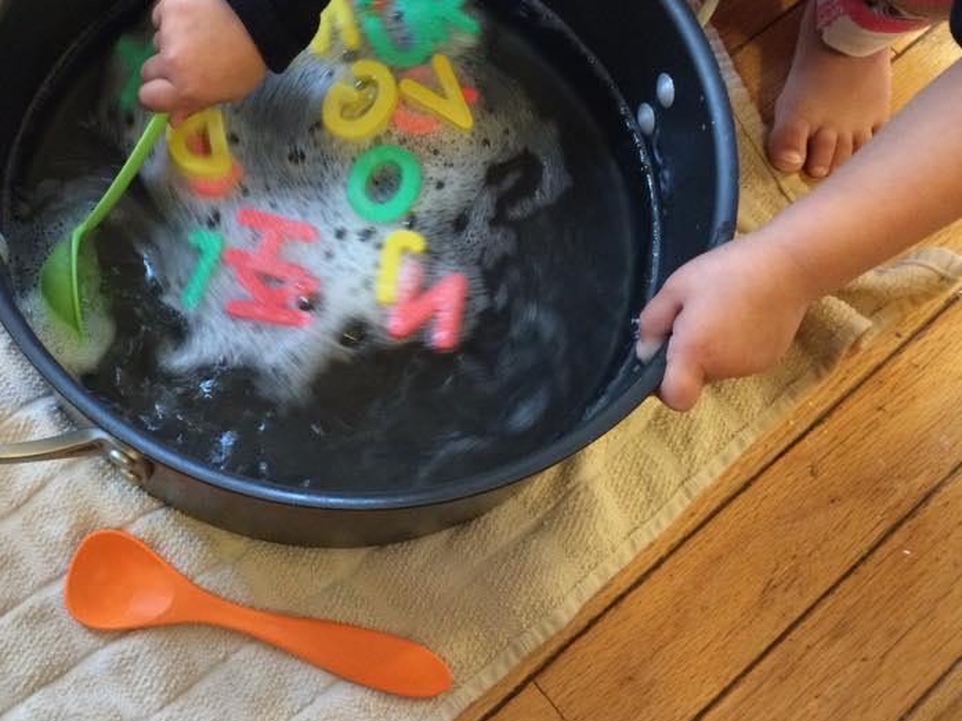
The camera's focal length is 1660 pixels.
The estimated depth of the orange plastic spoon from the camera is 27 in.
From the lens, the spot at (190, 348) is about 28 in away.
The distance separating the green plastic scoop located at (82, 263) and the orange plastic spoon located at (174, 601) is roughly 6 in.
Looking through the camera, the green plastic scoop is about 28 in away.
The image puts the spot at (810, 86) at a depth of 31 in.
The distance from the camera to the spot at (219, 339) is 28 in.
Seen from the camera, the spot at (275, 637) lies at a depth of 27 in.
